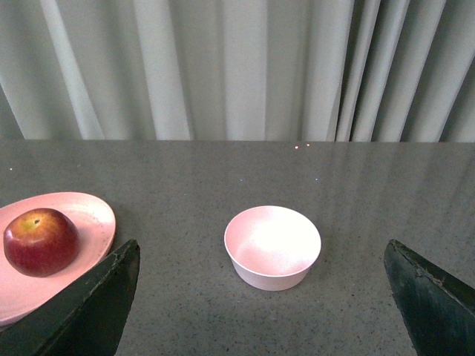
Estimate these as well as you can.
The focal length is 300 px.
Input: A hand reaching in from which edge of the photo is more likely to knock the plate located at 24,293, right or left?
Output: left
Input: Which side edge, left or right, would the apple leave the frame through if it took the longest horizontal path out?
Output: right
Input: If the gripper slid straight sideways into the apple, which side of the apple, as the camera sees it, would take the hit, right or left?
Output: right
